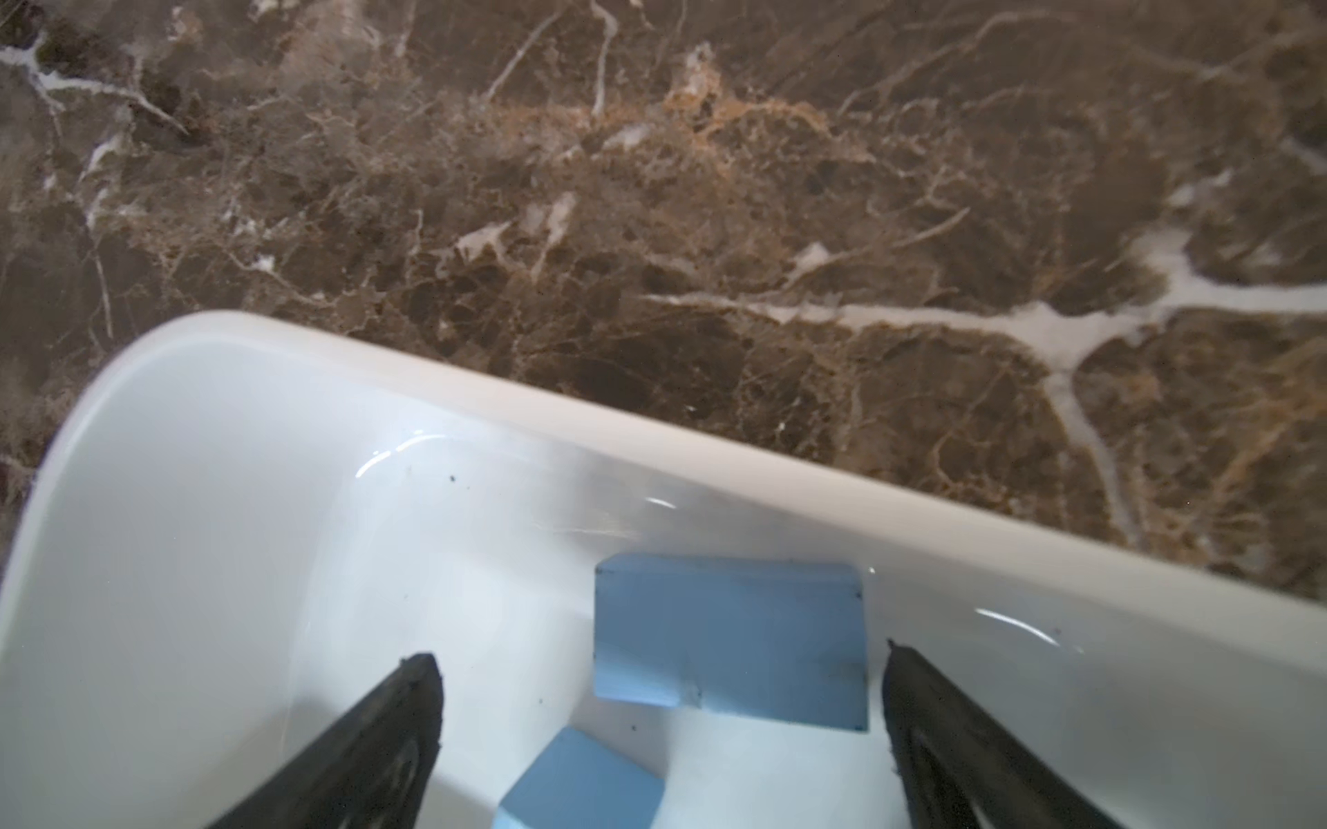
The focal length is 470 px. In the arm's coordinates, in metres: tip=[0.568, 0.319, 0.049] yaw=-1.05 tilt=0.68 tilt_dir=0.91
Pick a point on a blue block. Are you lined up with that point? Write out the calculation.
Blue block: at (730, 640)
Spot straight below the gripper: (675, 659)
Offset right in the picture ≈ 0.013 m
Offset up in the picture ≈ 0.005 m
Picture right, in the arm's axes = (cos(yaw), sin(yaw)) = (cos(-1.05), sin(-1.05)) = (0.498, -0.867)
Picture up, in the arm's axes = (-sin(yaw), cos(yaw)) = (0.867, 0.498)
Move = offset right × picture right + offset up × picture up = 0.013 × (0.498, -0.867) + 0.005 × (0.867, 0.498) = (0.011, -0.009) m
Target = tip + move = (0.568, 0.319) + (0.011, -0.009) = (0.579, 0.310) m
Length of the move = √(0.011² + (-0.009)²) = 0.014 m
Lined up (within 0.02 m)? 0.014 < 0.02, so yes
